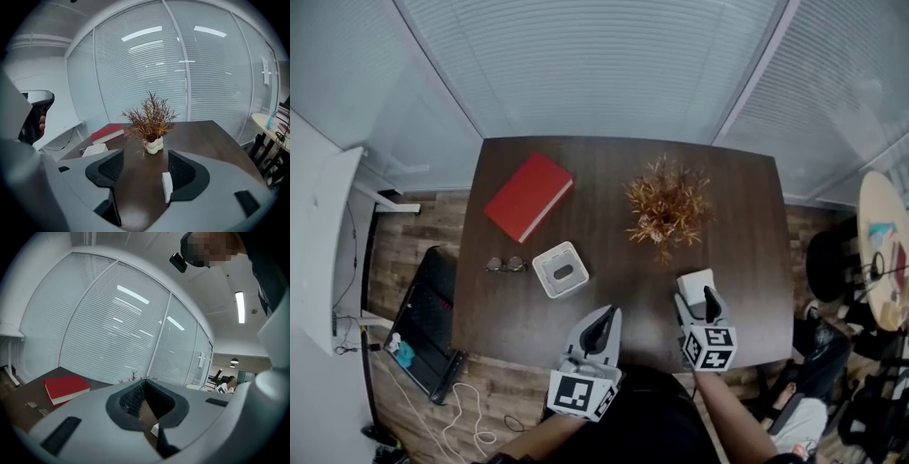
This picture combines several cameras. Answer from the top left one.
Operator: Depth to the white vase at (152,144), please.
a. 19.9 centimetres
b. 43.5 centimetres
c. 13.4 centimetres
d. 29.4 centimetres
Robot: d. 29.4 centimetres
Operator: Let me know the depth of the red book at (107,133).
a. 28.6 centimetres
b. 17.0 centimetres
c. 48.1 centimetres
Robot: c. 48.1 centimetres
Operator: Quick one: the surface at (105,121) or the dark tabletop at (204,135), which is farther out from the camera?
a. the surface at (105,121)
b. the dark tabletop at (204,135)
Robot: a. the surface at (105,121)
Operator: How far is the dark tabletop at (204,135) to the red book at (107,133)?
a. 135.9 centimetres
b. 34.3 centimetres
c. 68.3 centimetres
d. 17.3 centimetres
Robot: c. 68.3 centimetres
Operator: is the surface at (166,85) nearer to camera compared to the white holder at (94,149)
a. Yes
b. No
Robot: b. No
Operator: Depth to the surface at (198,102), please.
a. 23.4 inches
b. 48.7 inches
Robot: a. 23.4 inches
